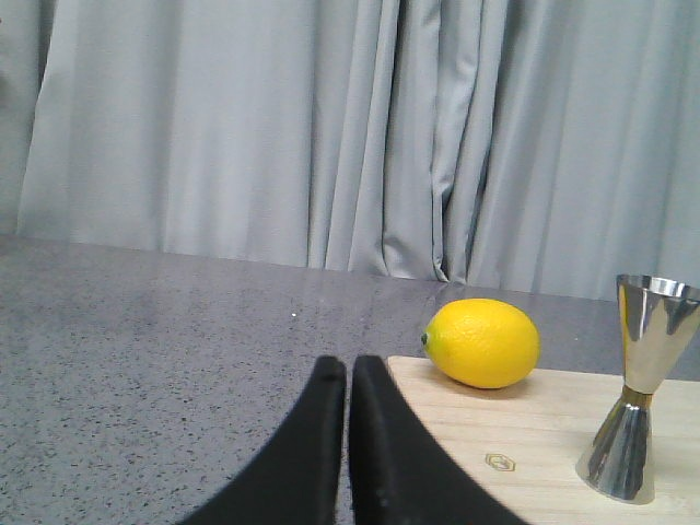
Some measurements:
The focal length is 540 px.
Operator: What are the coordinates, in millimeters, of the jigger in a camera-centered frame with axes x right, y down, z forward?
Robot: (157, 36, 276)
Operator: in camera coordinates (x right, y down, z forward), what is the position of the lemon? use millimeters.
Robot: (92, 70, 374)
